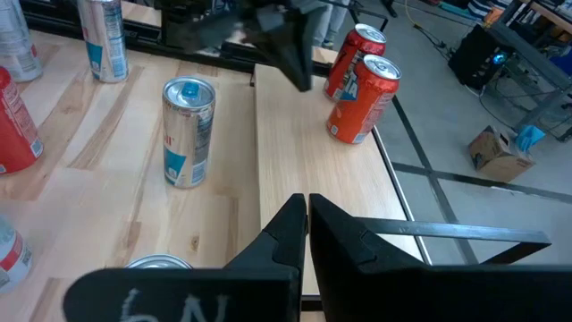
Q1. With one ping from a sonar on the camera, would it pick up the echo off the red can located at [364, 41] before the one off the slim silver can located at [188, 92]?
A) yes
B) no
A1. B

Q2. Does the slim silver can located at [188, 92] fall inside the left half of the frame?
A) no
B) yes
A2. B

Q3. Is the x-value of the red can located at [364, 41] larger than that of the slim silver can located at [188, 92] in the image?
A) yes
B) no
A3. A

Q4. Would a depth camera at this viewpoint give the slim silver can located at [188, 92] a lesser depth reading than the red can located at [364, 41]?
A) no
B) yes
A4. B

